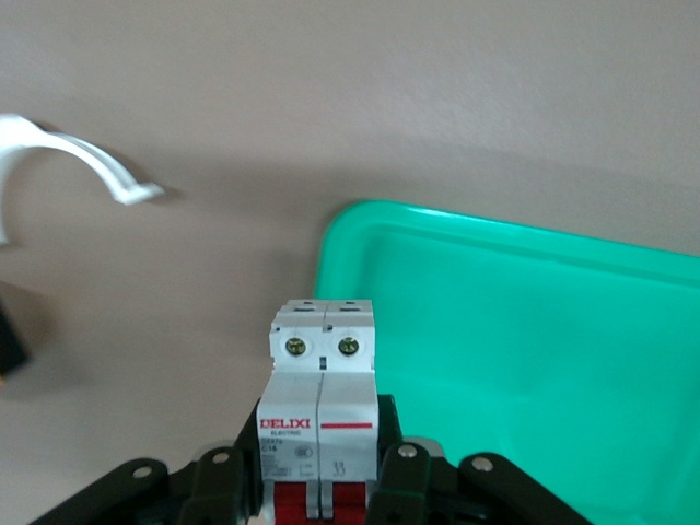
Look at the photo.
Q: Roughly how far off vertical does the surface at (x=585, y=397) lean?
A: Around 90 deg.
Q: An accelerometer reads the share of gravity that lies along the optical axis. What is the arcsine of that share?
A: Around 74 deg.
